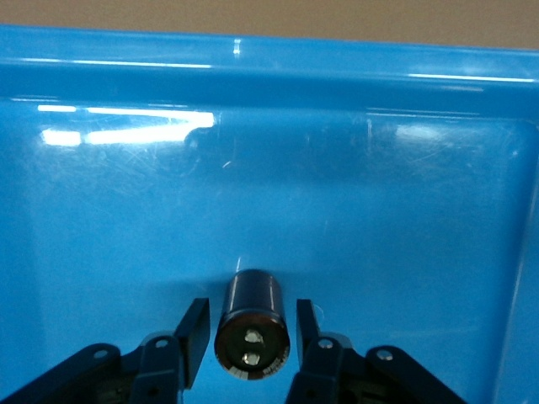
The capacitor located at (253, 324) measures 2.7 centimeters across.
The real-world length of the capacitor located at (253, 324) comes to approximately 5.0 centimeters.
